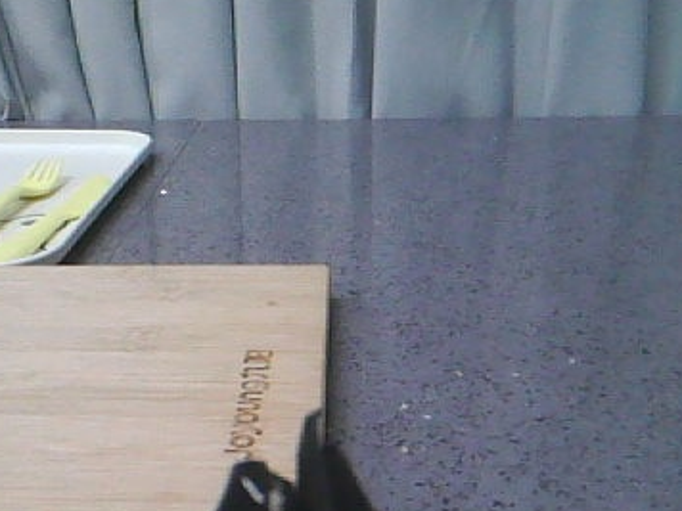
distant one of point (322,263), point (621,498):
Point (322,263).
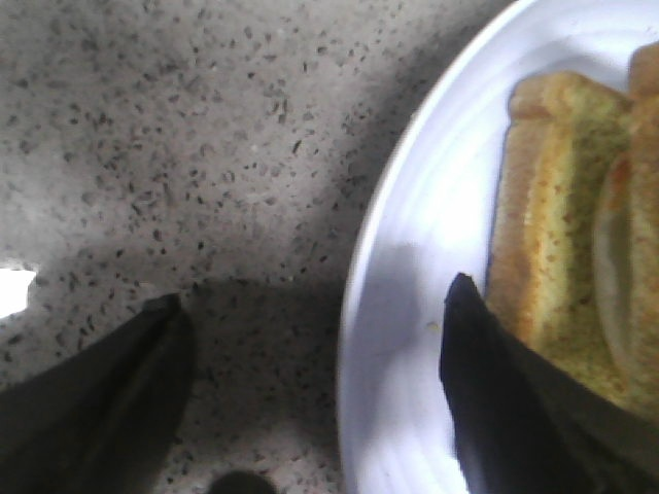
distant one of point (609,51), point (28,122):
Point (609,51).
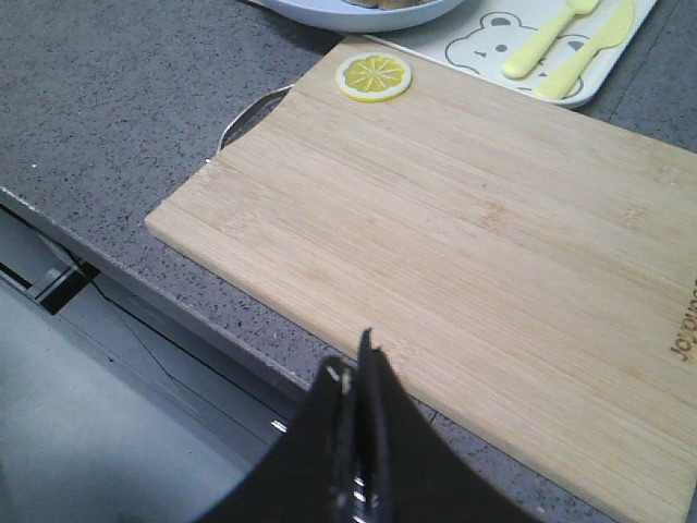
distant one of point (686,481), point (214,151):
Point (214,151).
